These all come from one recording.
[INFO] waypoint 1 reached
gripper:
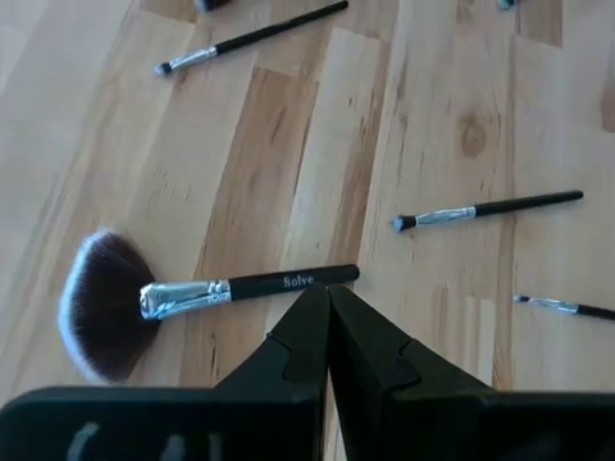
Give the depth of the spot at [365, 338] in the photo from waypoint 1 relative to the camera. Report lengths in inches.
around 3.0 inches
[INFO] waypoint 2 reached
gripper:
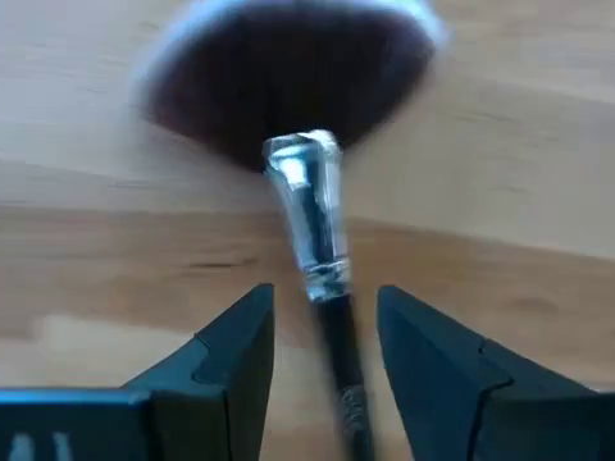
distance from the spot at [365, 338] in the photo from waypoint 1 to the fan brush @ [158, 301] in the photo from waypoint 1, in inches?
around 6.5 inches
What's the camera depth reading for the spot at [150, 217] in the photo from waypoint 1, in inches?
around 9.1 inches
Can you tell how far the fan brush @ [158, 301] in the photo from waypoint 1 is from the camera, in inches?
around 8.4 inches
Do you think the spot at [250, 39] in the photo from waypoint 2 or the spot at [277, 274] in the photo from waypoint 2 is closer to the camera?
the spot at [250, 39] in the photo from waypoint 2
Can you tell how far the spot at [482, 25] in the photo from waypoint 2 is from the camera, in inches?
around 4.2 inches
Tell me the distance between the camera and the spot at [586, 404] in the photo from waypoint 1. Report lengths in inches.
around 1.4 inches
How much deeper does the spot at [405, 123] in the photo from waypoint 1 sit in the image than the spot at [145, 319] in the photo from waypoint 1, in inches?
around 2.7 inches
